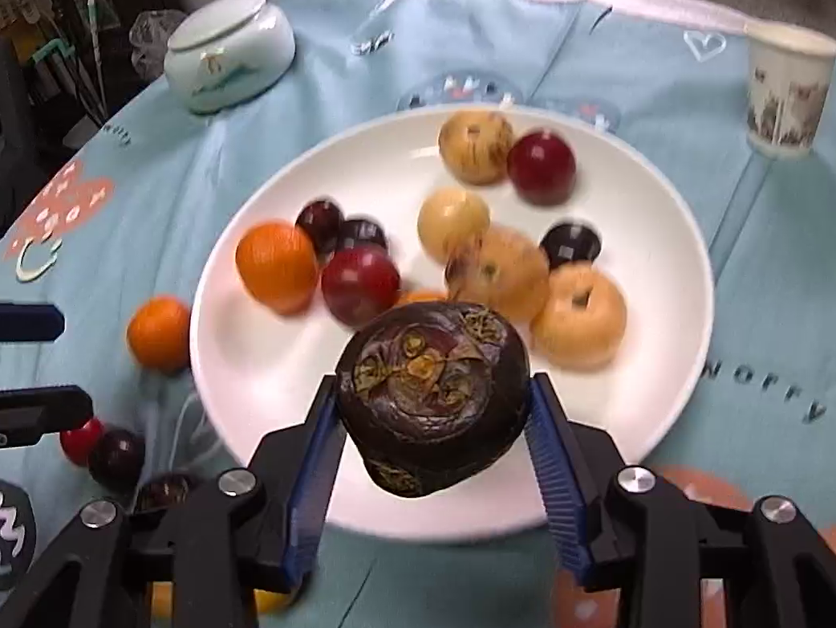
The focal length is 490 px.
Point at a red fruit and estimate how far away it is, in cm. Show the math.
Pixel: (363, 279)
Opposite edges: (325, 304), (391, 262)
Size in the image = √((391 − 325)² + (304 − 262)²) = 78 px
Actual size ≈ 3.6 cm
Depth = focal length × actual size ÷ size in the image = 490 × 3.6 ÷ 78 = 22.6 cm
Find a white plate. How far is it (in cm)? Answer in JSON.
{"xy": [260, 367], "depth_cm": 23.1}
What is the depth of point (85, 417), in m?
0.136
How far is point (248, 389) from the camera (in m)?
0.216
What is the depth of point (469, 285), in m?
0.190
